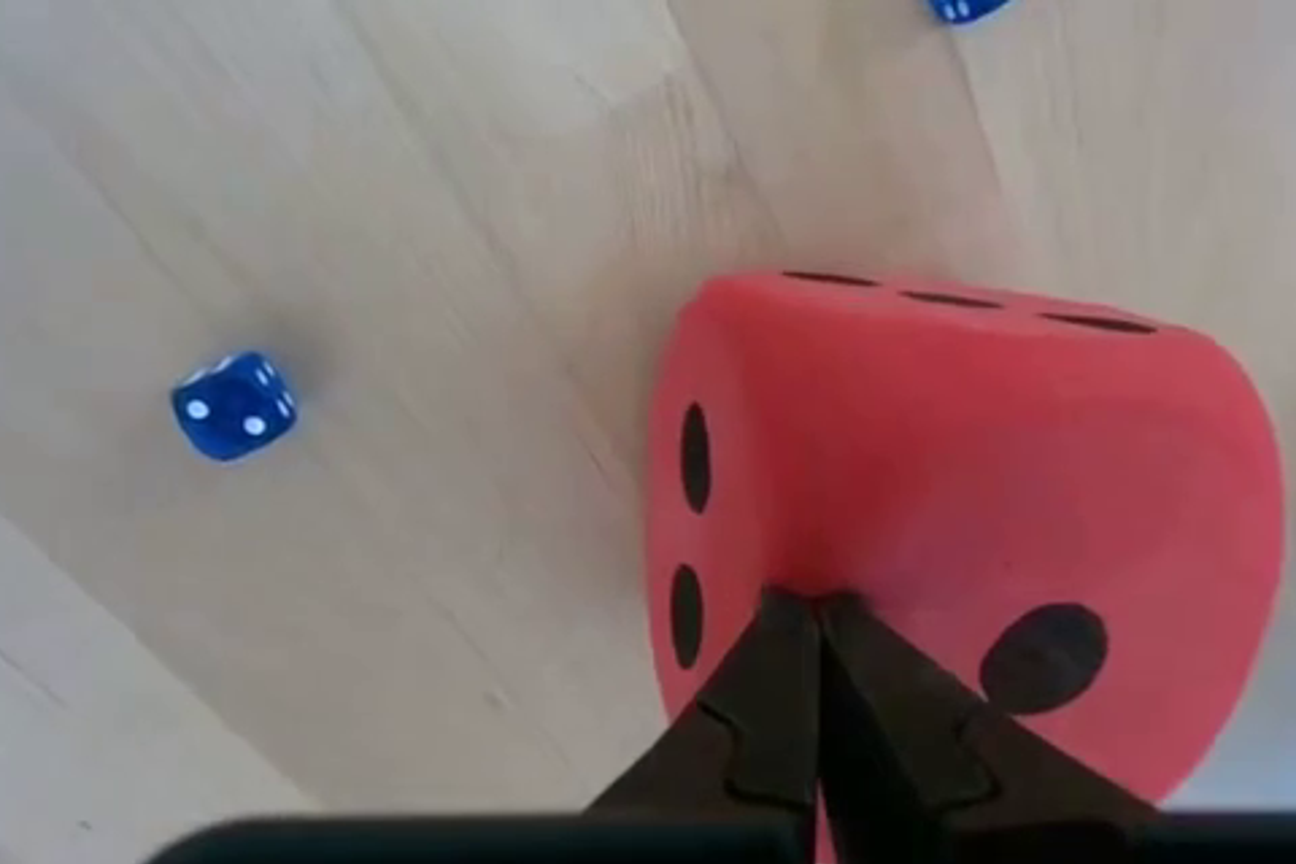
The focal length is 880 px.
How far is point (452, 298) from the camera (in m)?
0.147
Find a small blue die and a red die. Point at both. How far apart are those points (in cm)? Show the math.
Small blue die: pixel (233, 400), depth ≈ 13.8 cm
Red die: pixel (970, 454), depth ≈ 10.1 cm
Offset across the image ≈ 10.7 cm
Depth offset = 13.8 - 10.1 = 3.7 cm
Total distance = sqrt(offset across the image^2 + depth offset^2) = sqrt(10.7^2 + 3.7^2) = 11.3 cm
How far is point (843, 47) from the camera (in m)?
0.152
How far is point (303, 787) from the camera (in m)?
0.171
